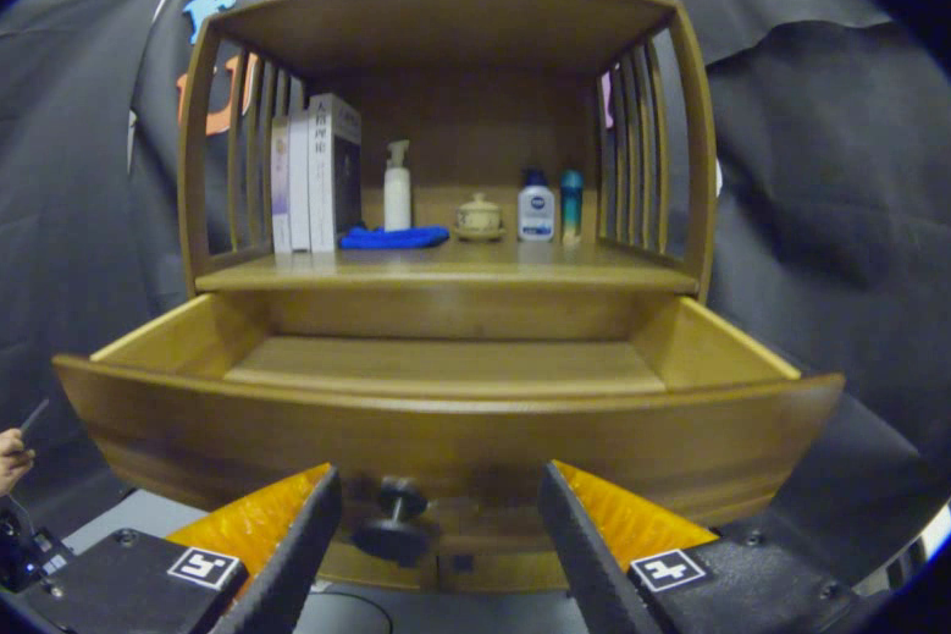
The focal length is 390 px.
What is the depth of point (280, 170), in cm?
51.0
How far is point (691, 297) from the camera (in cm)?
34.1
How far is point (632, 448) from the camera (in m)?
0.154
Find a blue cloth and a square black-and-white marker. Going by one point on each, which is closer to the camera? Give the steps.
Blue cloth: at (366, 240), depth ≈ 56.3 cm
Square black-and-white marker: at (664, 569), depth ≈ 6.1 cm
Comparison: 6.1 < 56.3
Answer: square black-and-white marker
